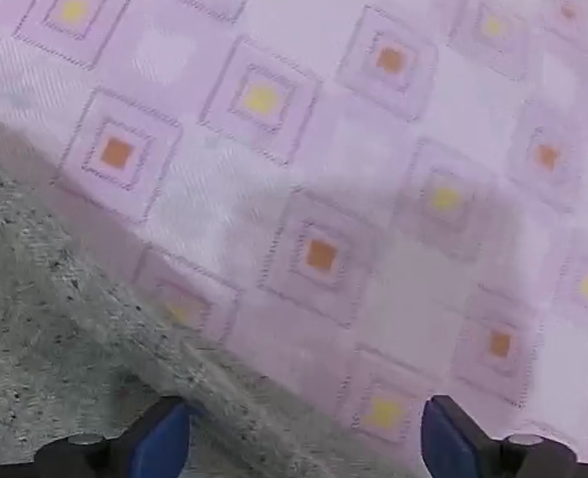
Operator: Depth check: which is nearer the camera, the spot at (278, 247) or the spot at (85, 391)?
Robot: the spot at (85, 391)
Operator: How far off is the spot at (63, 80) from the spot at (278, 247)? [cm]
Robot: 8.1 centimetres
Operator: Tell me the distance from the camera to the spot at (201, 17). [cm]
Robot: 18.9 centimetres
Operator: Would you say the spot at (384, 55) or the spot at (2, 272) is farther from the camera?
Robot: the spot at (384, 55)
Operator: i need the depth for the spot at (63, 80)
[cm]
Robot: 17.2 centimetres
